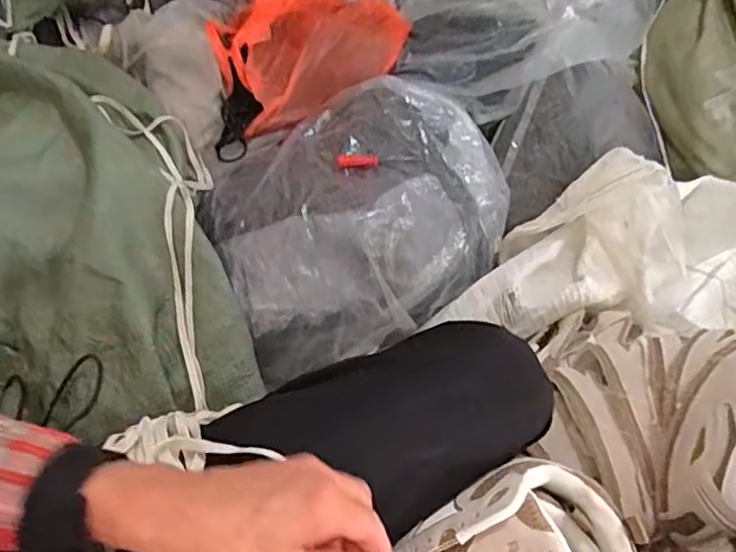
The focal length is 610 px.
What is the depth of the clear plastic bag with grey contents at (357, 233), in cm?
74.2
